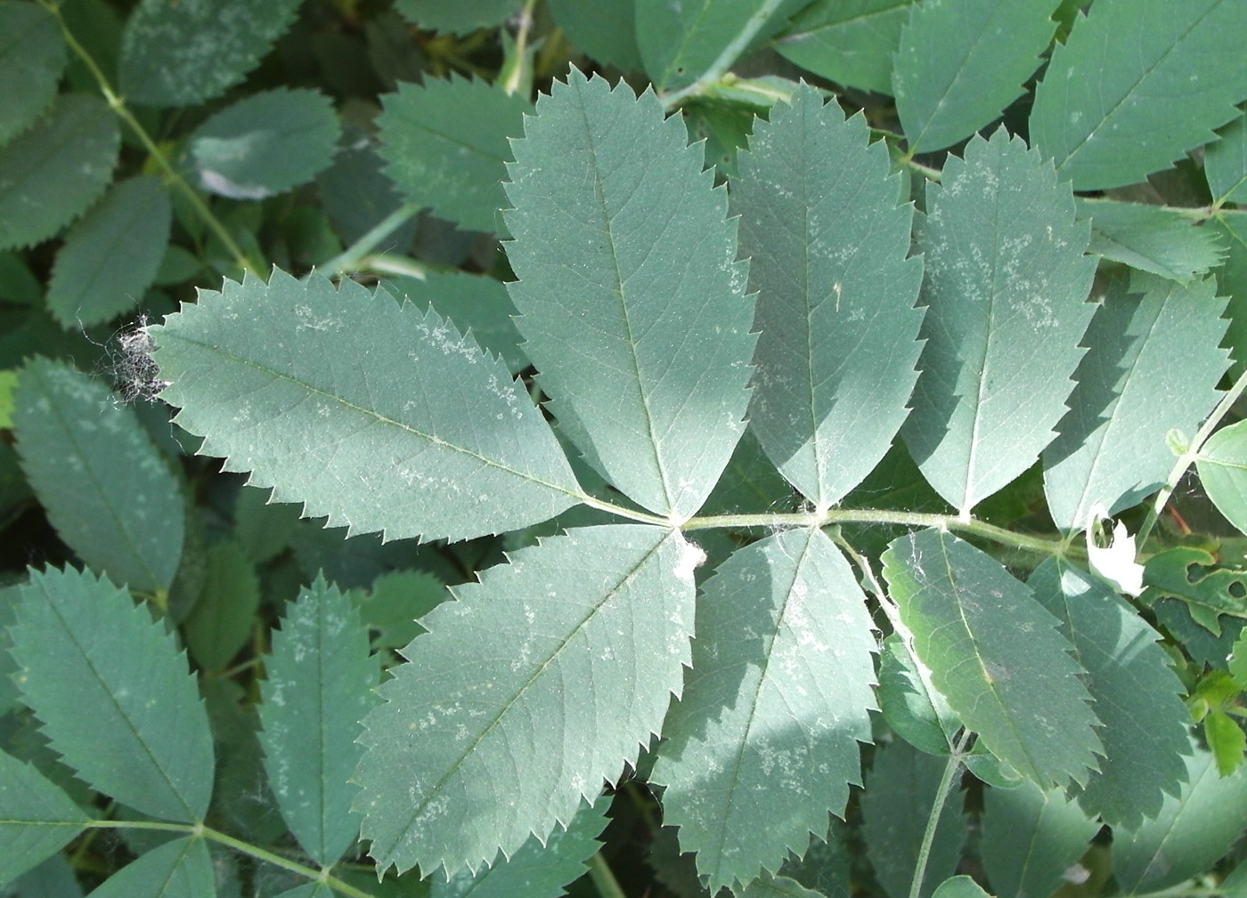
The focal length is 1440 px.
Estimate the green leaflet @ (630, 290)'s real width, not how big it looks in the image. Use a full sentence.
In reality, the green leaflet @ (630, 290) is 2.0 centimetres wide.
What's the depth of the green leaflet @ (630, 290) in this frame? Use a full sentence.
From the lens, the green leaflet @ (630, 290) is about 12.3 centimetres away.
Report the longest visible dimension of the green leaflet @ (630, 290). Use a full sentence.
Physically, the green leaflet @ (630, 290) is about 3.9 centimetres in length.
